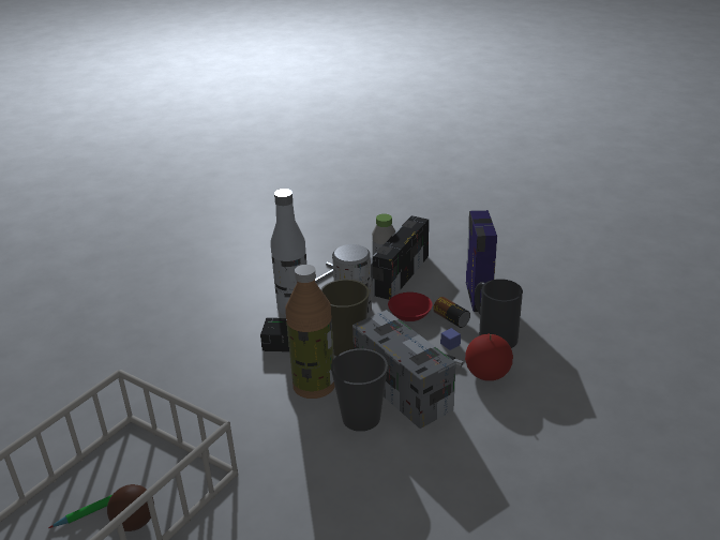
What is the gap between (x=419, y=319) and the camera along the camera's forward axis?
1.37m

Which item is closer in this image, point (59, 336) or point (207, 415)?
point (207, 415)

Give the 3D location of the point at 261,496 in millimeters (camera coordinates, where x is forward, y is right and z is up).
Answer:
(1054, -131, -304)

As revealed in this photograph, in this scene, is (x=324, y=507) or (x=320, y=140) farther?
(x=320, y=140)

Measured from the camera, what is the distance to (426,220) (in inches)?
59.81

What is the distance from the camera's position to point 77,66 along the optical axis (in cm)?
269.4

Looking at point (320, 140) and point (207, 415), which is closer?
point (207, 415)

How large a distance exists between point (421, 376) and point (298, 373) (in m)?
0.20

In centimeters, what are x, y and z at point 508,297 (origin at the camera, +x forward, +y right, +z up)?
(131.7, 25.3, -4.7)

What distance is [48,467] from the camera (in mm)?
1076

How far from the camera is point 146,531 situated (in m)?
1.01

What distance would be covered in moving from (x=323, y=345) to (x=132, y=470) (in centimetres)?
31.7

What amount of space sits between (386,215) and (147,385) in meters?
0.58

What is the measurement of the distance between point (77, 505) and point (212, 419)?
212mm

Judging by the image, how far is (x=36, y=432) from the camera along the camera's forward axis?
3.411 feet

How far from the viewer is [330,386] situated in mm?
1222

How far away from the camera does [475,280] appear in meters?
1.36
